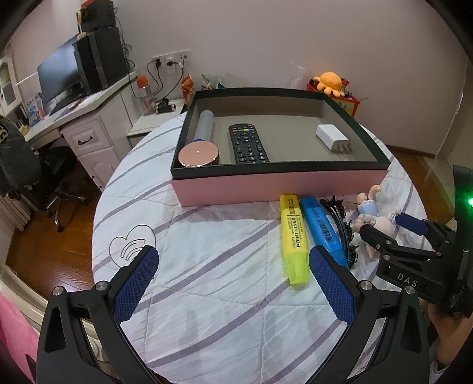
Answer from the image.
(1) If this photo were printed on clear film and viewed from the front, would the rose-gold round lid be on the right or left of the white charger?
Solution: left
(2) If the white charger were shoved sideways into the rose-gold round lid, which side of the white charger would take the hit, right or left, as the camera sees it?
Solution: left
